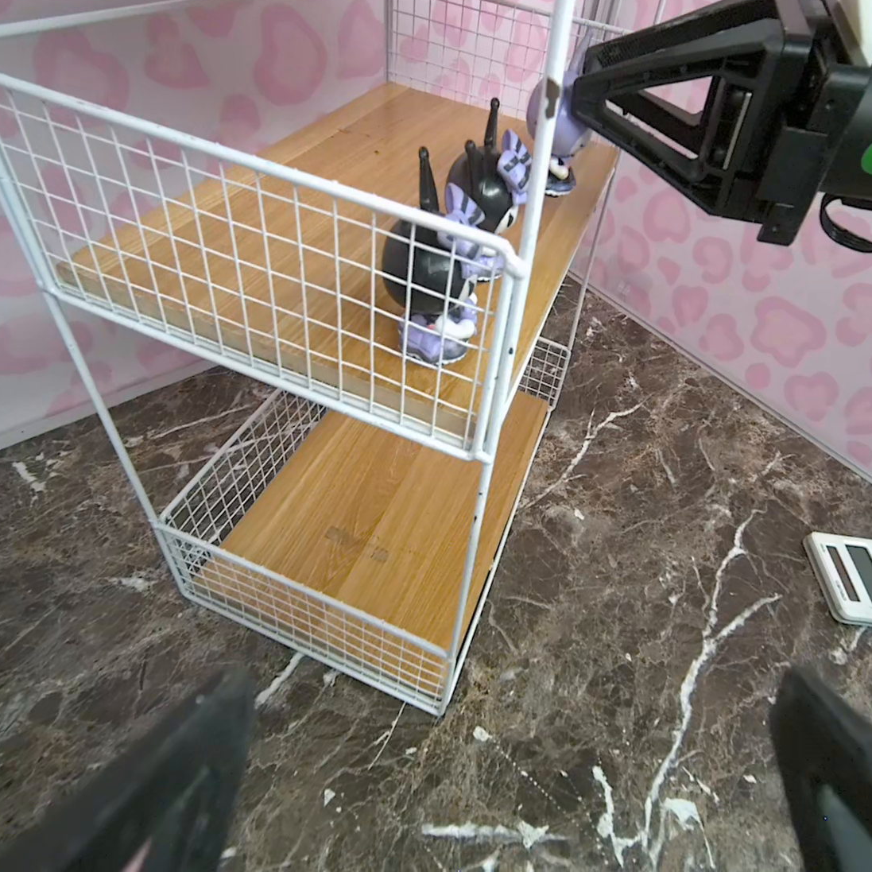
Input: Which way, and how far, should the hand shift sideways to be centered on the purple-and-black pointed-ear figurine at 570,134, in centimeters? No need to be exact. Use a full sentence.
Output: With respect to the gripper tips, the lateral displacement of the purple-and-black pointed-ear figurine at 570,134 is 3 cm right.
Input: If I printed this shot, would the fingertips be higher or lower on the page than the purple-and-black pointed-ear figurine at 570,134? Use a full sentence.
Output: In the shot, the fingertips appear lower than the purple-and-black pointed-ear figurine at 570,134.
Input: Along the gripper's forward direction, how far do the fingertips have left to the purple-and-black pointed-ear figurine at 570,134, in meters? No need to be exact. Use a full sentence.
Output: Projected onto the approach axis, the distance from the fingertips to the purple-and-black pointed-ear figurine at 570,134 comes to 0.21 m.
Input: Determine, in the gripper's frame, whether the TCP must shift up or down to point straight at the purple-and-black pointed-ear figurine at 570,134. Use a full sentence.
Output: In the end effector's frame, the vertical direction toward the purple-and-black pointed-ear figurine at 570,134 is up.
